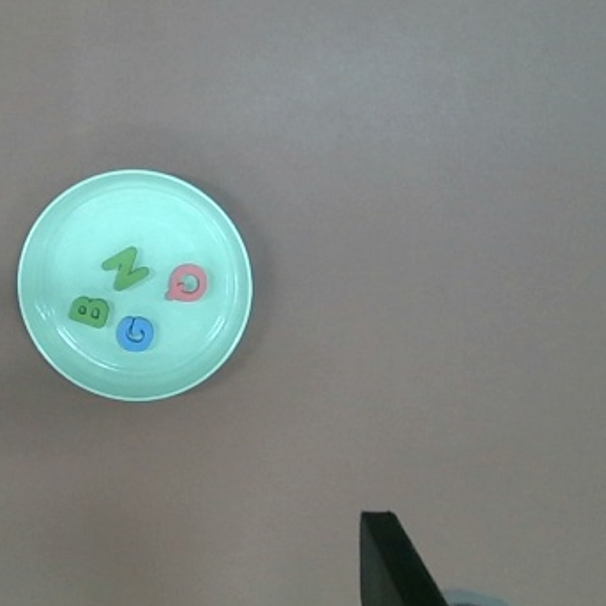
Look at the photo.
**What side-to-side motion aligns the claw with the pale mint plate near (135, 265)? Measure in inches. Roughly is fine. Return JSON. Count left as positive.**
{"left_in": 2}

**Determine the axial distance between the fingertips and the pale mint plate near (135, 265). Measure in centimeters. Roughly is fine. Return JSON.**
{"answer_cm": 44}

